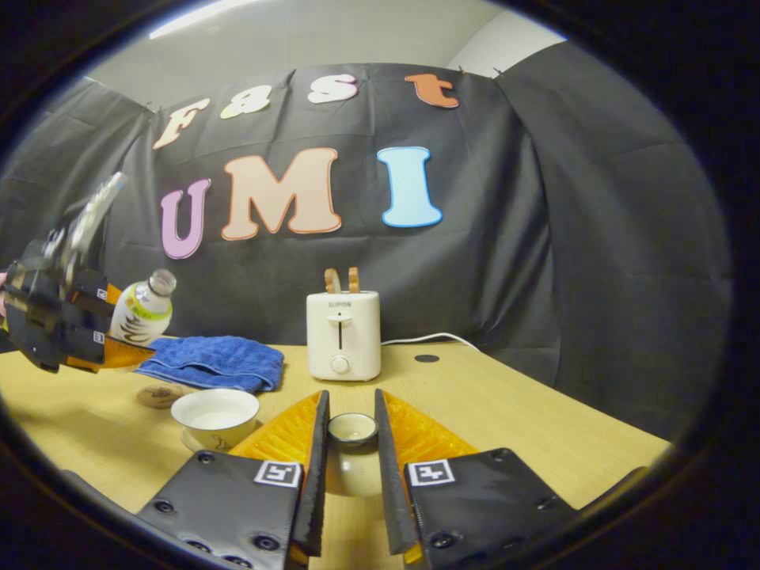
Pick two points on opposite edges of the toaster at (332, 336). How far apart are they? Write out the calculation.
Actual size ≈ 13.7 cm
Edge pixels: (307, 337), (380, 335)
Size in pixels = √((380 - 307)² + (337 - 335)²) = 73 px
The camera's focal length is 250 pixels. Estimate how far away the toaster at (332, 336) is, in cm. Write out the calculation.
Distance from the camera = focal length × actual size / size in pixels = 250 × 13.7 / 73 = 46.9 cm
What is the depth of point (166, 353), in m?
0.442
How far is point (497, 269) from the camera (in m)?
0.733
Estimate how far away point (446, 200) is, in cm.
74.8
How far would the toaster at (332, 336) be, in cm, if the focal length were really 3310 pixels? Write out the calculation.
Distance from the camera = focal length × actual size / size in pixels = 3310 × 13.7 / 73 = 621.2 cm
